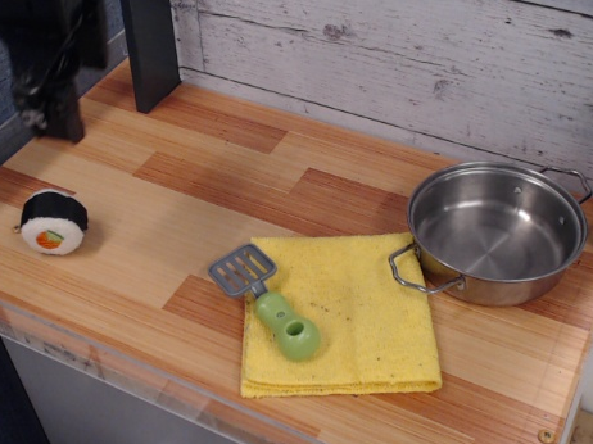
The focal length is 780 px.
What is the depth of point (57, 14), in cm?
37.0
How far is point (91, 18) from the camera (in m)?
0.422
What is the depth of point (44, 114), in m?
0.382
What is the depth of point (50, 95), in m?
0.383
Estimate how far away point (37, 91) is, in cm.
36.7
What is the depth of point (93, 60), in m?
0.454
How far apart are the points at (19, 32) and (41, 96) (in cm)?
3.3
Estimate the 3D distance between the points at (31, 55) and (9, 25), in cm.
2.0
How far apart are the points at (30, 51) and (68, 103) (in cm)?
3.0
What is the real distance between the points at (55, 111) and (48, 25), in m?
0.042
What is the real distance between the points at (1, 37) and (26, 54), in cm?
1.6
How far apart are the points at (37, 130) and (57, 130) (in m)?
0.010
